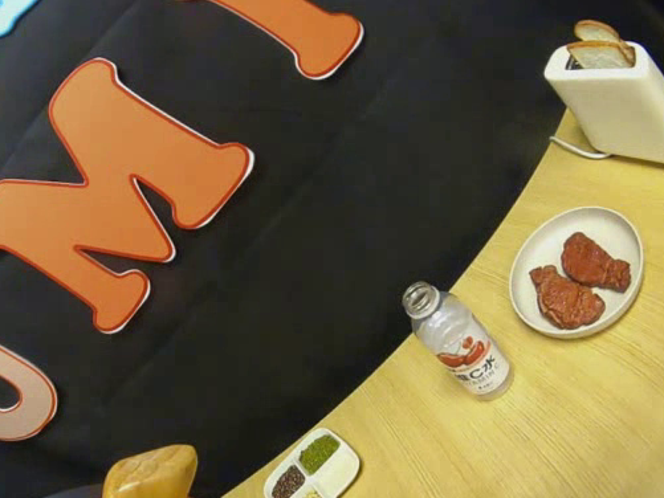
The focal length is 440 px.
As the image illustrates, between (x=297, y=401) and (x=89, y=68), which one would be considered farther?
(x=297, y=401)

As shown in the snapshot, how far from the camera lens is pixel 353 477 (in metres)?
0.539

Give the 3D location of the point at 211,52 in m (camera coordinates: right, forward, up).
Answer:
(-0.138, 0.546, 0.328)

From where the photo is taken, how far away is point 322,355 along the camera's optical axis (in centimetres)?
69.8

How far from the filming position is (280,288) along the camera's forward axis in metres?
0.647

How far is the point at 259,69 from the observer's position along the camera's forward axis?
57.3 centimetres

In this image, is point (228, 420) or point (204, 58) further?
point (228, 420)

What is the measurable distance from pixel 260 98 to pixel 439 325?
412 millimetres

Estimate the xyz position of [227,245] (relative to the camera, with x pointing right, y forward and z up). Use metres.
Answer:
(-0.152, 0.607, 0.006)

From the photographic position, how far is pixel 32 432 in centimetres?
58.0

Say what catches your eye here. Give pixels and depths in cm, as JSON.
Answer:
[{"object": "bottle", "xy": [460, 342], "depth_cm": 44.3}]

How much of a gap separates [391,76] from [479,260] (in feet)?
1.197

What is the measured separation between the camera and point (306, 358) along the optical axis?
69.0 cm

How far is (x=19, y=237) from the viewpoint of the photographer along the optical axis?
19.39 inches

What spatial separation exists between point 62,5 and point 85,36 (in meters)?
0.080

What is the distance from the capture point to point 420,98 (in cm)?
66.3

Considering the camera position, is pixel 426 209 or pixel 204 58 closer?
pixel 204 58

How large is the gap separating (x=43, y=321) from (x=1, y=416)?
0.282 metres
